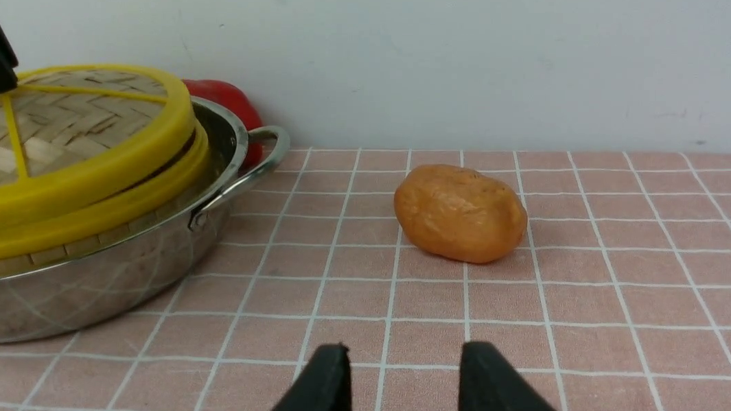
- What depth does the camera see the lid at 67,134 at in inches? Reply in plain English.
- Along the camera's viewing axis, the lid at 67,134 is 12.4 in out.
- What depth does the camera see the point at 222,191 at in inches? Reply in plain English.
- Along the camera's viewing axis, the point at 222,191 is 12.6 in out.
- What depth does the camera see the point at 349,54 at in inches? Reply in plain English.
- Along the camera's viewing axis, the point at 349,54 is 18.2 in out.
